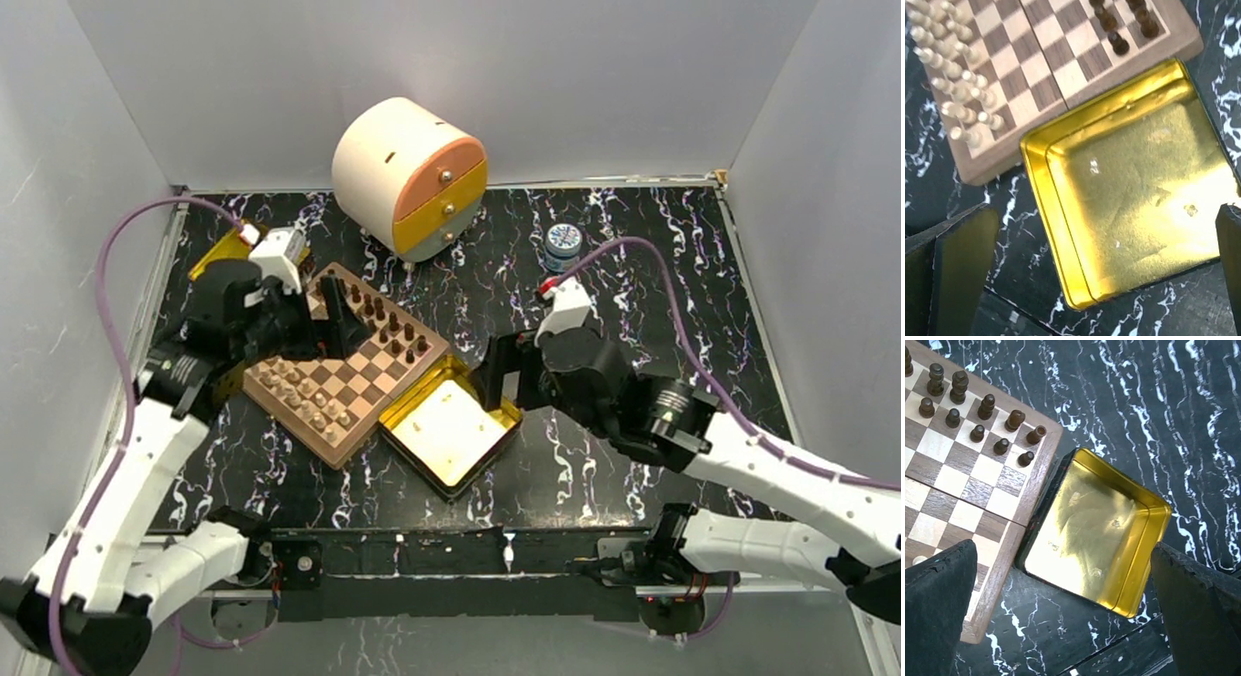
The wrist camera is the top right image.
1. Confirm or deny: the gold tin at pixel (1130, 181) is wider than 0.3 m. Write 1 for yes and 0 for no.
0
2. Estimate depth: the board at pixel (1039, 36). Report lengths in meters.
0.417 m
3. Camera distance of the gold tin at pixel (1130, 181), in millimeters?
381 mm
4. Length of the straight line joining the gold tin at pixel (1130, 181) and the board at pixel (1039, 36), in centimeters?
18.4 cm
